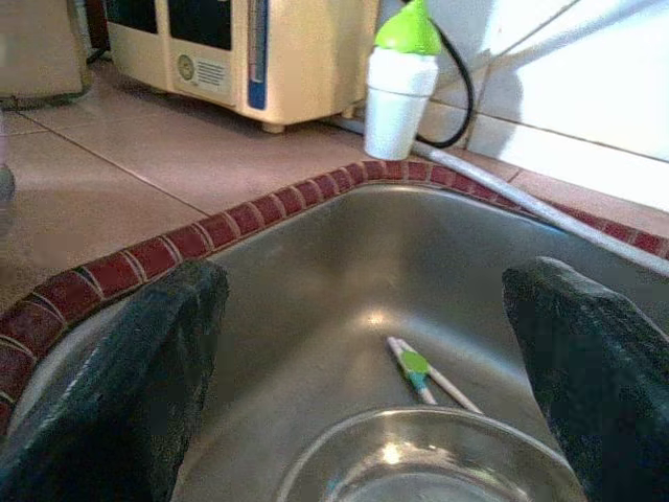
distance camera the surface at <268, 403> 29.3 centimetres.
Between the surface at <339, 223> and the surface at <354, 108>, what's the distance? 15.2 centimetres.
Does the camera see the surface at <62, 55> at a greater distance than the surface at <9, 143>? Yep.
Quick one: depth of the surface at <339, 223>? 31.1 centimetres.
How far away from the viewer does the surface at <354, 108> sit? 40.7 centimetres.
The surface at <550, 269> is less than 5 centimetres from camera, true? Nope.
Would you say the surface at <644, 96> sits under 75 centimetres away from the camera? Yep.
